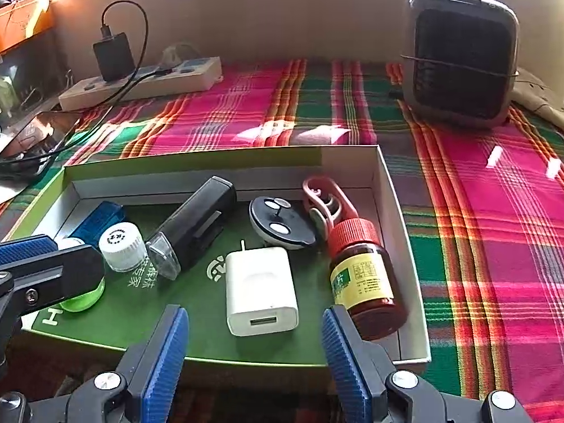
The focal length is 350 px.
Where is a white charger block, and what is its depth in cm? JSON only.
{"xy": [261, 305], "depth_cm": 15.4}
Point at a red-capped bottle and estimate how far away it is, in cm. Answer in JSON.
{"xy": [361, 277], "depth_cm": 14.6}
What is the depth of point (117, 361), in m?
0.139
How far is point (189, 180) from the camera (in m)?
0.249
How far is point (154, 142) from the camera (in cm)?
32.4
